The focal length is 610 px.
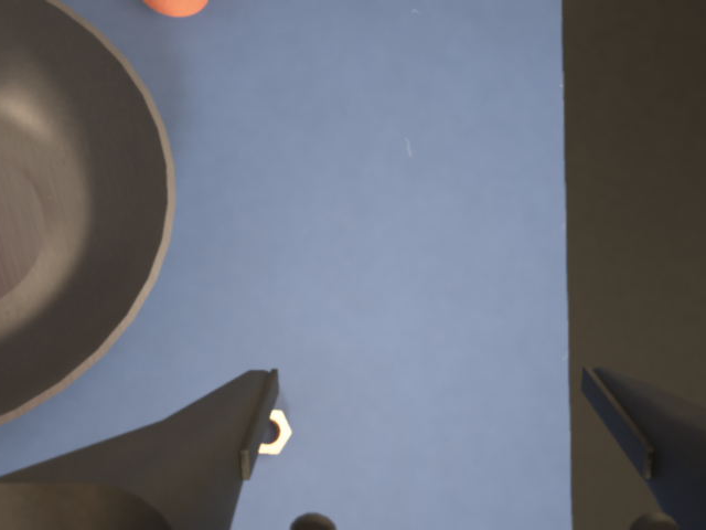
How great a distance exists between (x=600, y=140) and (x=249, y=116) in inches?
17.99

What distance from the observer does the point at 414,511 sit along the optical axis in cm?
31.0

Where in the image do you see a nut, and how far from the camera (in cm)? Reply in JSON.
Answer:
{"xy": [280, 434], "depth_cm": 28.9}

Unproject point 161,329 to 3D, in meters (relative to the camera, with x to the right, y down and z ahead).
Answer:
(-0.092, 0.031, 0.295)

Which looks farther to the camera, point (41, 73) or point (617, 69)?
point (617, 69)

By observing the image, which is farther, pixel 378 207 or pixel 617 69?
pixel 617 69

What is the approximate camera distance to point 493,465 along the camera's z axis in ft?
1.079

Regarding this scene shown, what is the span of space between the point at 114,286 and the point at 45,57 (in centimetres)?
10.8

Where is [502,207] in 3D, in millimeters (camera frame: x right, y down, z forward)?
(92, -36, 373)

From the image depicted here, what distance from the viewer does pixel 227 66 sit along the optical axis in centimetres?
34.0

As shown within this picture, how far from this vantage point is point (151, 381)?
288 mm

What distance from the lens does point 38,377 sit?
0.239 metres

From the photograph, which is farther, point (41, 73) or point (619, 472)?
point (619, 472)

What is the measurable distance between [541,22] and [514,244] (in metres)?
0.168

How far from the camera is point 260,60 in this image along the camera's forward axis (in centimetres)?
34.8

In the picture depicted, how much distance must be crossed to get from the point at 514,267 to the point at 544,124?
105 millimetres

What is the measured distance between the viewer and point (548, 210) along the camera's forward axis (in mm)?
383

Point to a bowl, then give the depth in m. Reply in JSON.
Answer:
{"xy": [17, 209], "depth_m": 0.285}

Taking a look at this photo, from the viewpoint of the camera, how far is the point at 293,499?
0.964 feet
